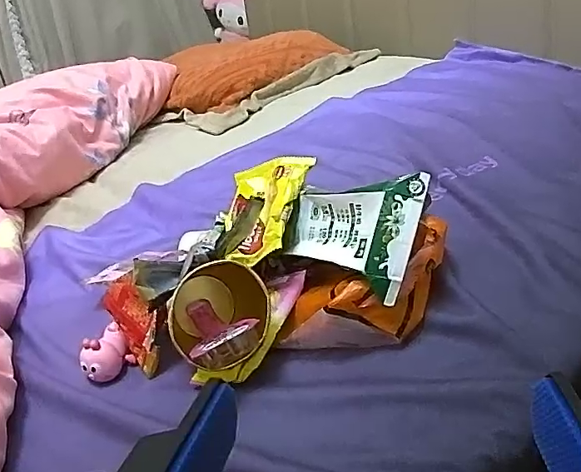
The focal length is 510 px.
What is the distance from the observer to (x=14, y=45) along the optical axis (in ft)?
5.865

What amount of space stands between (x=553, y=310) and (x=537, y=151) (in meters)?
0.272

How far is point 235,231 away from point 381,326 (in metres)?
0.138

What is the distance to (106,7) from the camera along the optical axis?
1998 mm

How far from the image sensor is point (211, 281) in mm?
340

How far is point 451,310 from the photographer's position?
34.4cm

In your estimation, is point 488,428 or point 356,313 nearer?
point 488,428

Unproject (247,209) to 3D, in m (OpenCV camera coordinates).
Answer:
(-0.035, -0.022, 0.414)

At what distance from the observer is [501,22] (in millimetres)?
893

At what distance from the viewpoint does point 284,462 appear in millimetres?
276

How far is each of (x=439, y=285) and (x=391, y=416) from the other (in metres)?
0.117

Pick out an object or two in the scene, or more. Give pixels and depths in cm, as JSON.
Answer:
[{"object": "purple bedspread", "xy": [469, 394], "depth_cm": 28.6}, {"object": "pink toy pig", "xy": [106, 355], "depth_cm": 38.9}]

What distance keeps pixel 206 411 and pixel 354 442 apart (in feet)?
0.659

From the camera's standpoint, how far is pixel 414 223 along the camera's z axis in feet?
1.042

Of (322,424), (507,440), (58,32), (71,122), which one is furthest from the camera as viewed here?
(58,32)

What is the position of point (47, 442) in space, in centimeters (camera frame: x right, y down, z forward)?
(-19.4, 15.3, 34.0)

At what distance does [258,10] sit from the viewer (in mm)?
1569

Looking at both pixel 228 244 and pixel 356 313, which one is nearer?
pixel 356 313
